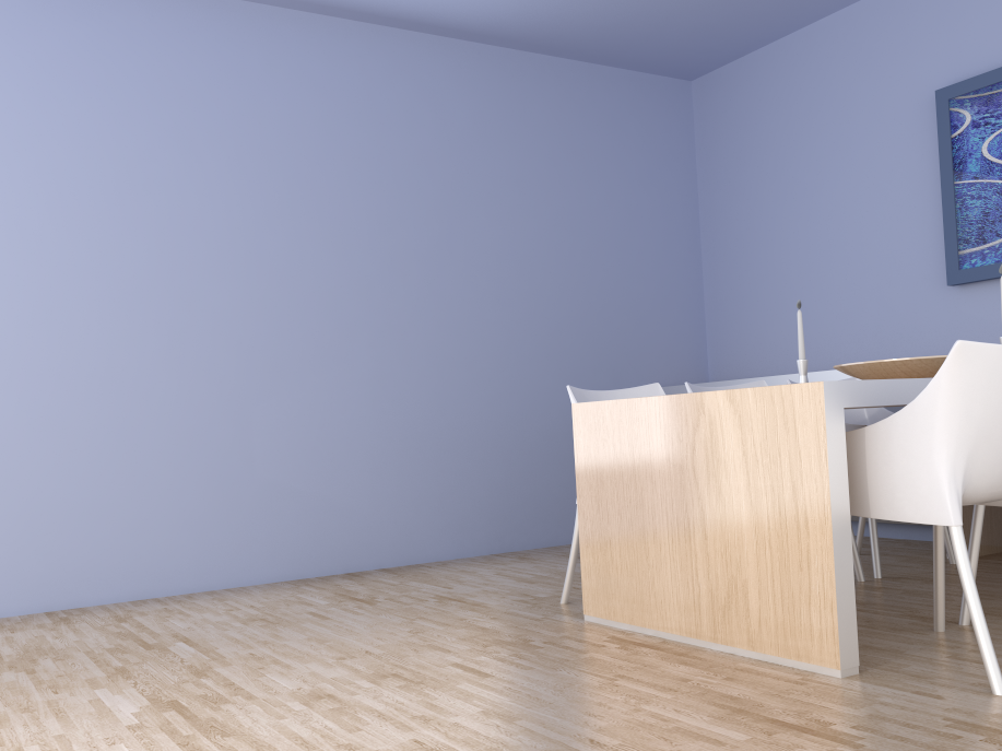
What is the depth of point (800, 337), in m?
3.567
